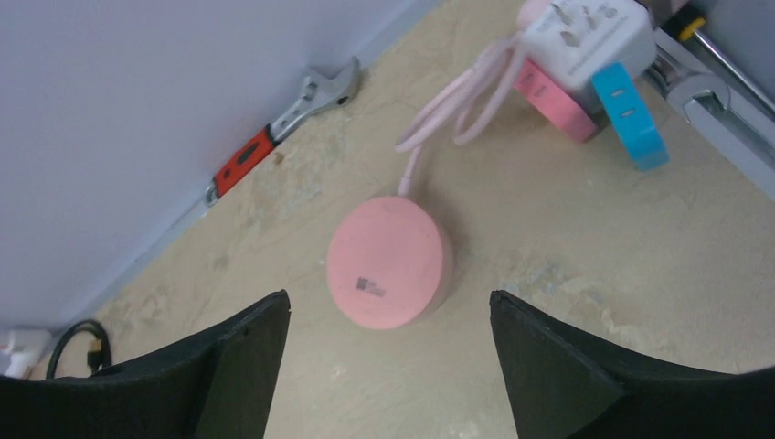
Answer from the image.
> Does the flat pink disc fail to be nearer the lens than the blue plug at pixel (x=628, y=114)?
yes
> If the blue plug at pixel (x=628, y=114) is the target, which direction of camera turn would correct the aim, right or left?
right
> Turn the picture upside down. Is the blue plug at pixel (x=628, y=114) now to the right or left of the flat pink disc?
left
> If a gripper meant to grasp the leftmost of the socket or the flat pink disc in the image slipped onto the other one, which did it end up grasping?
the socket
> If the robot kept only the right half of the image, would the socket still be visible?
yes
